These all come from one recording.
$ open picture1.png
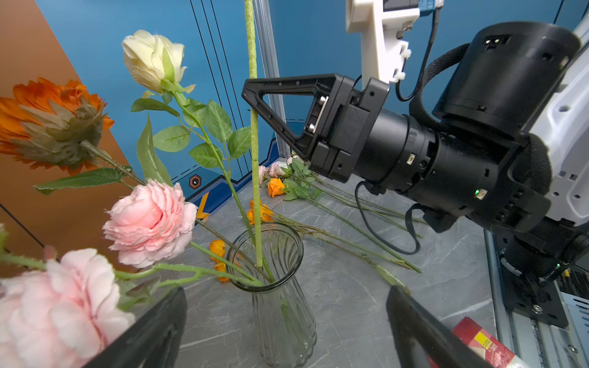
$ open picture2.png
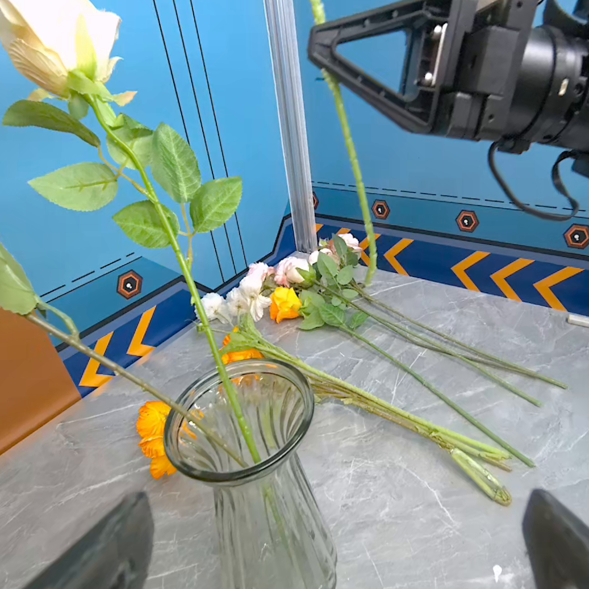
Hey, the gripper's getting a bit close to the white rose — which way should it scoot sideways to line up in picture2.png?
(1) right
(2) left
(2) left

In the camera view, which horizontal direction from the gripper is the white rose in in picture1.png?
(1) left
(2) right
(1) left

